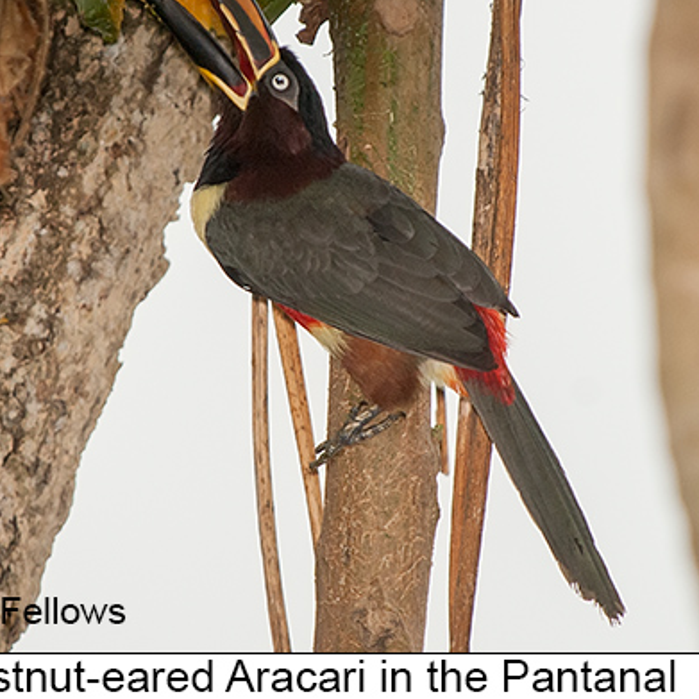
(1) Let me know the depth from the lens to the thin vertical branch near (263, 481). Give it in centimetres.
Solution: 79.9 cm.
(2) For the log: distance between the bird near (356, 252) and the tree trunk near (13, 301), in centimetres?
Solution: 16.7 cm.
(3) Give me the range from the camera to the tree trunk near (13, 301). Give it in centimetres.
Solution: 81.8 cm.
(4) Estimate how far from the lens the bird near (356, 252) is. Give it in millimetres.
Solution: 815 mm.
